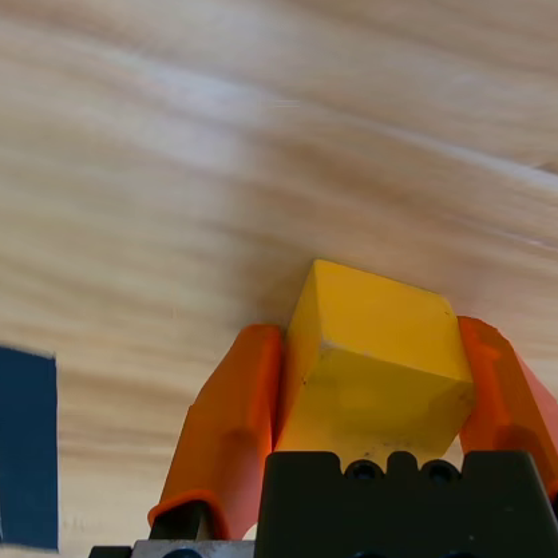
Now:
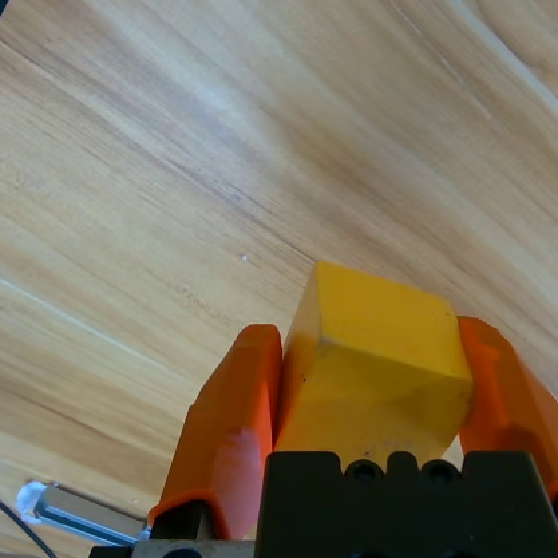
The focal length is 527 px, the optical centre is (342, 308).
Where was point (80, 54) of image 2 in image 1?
[146, 420]
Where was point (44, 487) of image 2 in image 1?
out of view
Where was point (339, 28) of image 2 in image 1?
[429, 284]
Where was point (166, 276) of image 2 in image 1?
hidden
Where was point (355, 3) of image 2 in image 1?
[440, 250]
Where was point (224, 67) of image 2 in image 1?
hidden
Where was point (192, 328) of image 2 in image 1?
out of view
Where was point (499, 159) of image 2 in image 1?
out of view
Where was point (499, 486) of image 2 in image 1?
on the gripper
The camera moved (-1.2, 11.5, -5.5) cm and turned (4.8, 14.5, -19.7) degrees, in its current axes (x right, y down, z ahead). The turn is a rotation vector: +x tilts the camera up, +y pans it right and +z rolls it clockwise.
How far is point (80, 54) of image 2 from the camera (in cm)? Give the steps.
In image 1: (146, 420)
Lens distortion: small
With the camera's turn undone = (146, 420) rotated by (-4.8, -14.5, 19.7) degrees = (-70, 376)
Disparity in y = 376 - 54 = 322 px
Pixels from centre = 376 - 308 = 68 px
Depth = (focal length * move down - pixels from centre * move ahead) / disparity = (527 * 11.5 - 68 * (-5.5)) / 322 = (6060.5 - (-374)) / 322 = 6434.5 / 322 = 20.0 cm
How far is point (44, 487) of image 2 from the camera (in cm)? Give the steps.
In image 1: out of view, so can't triangulate
Depth by eye ~ 31.1 cm
